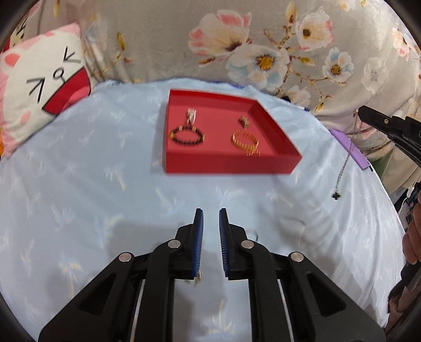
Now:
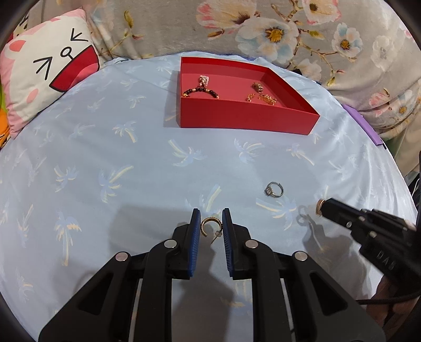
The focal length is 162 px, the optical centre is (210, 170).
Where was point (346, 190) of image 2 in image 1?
[323, 228]
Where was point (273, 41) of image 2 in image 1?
[263, 69]
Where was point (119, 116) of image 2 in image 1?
[108, 156]
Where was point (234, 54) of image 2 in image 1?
[223, 82]
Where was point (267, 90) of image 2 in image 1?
[253, 125]
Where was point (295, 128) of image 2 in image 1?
[277, 170]
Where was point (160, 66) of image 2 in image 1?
[150, 96]
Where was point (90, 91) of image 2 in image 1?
[81, 120]
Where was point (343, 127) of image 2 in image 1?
[328, 158]
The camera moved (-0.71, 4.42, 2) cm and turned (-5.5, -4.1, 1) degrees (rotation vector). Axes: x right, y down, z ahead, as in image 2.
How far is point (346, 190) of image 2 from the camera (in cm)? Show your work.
In image 1: (323, 228)
Lens distortion: too large to triangulate
Depth by eye ~ 19.3 cm
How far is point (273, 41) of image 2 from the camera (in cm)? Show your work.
In image 1: (263, 69)
Lens distortion: too large to triangulate
Depth by eye ~ 39.1 cm
